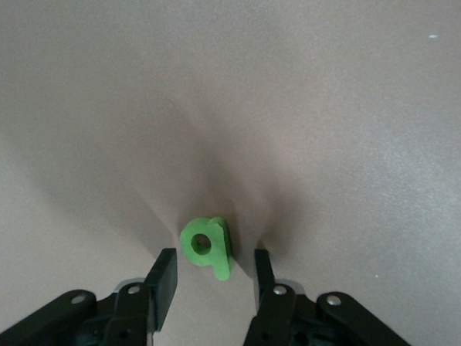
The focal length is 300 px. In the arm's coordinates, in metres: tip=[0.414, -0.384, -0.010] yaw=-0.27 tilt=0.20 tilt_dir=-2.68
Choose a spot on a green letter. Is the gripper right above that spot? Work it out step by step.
Green letter: at (208, 245)
Spot straight below the gripper: (213, 277)
Gap right in the picture ≈ -0.001 m
Gap up in the picture ≈ 0.022 m
Picture right, in the arm's axes = (cos(yaw), sin(yaw)) = (cos(-0.27), sin(-0.27)) = (0.964, -0.267)
Picture up, in the arm's axes = (-sin(yaw), cos(yaw)) = (0.267, 0.964)
Move = gap right × picture right + gap up × picture up = -0.001 × (0.964, -0.267) + 0.022 × (0.267, 0.964) = (0.005, 0.021) m
New position = tip + move = (0.414, -0.384) + (0.005, 0.021) = (0.419, -0.363) m
Length of the move = √(0.005² + 0.021²) = 0.022 m
Lined up (within 0.02 m)? 0.022 ≥ 0.02, so no
